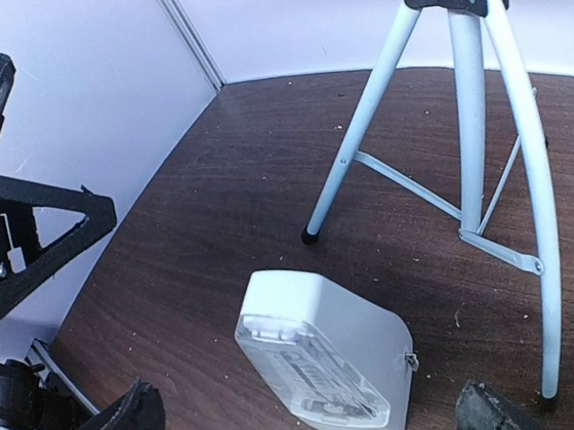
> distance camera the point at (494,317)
Around 10.9 in.
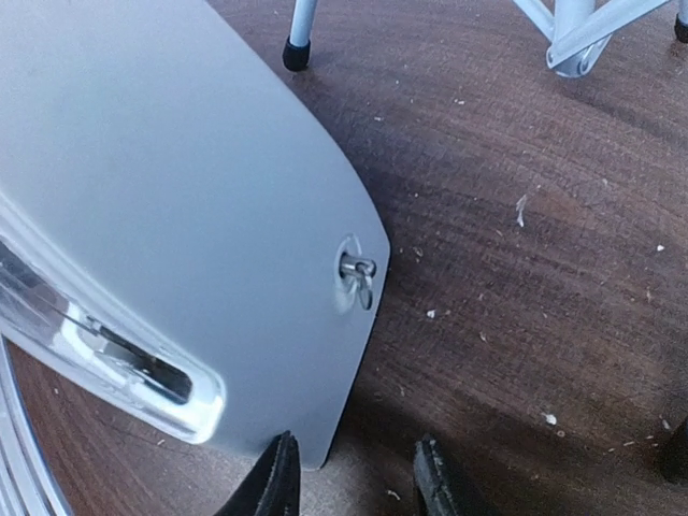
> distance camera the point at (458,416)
Around 4.6 in.
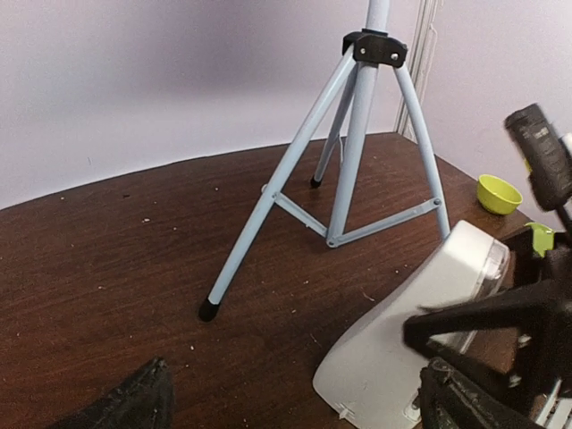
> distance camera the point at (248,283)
Around 14.2 in.
